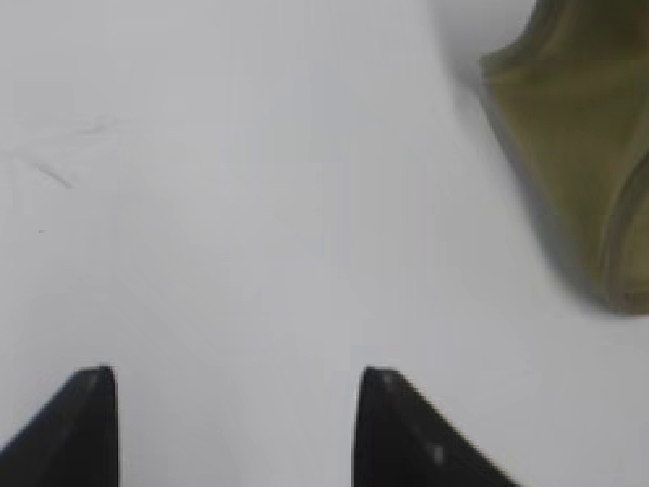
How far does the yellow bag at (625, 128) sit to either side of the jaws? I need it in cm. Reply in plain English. Measured sideways from the fingers, the position of the yellow bag at (625, 128) is 16.9 centimetres to the right.
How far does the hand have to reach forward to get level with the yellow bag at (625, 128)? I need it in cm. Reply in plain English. Looking down the gripper's axis, the fingertips are behind the yellow bag at (625, 128) by 23.5 centimetres.
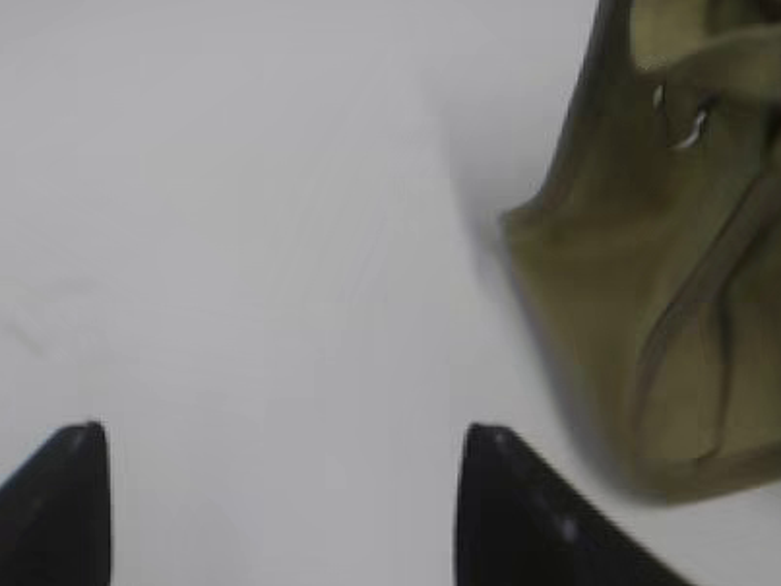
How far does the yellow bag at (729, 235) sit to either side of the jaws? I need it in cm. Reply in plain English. Measured sideways from the fingers, the position of the yellow bag at (729, 235) is 14.4 centimetres to the right.
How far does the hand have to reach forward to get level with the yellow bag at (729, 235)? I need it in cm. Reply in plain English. Looking down the gripper's axis, the fingertips are behind the yellow bag at (729, 235) by 18.6 centimetres.
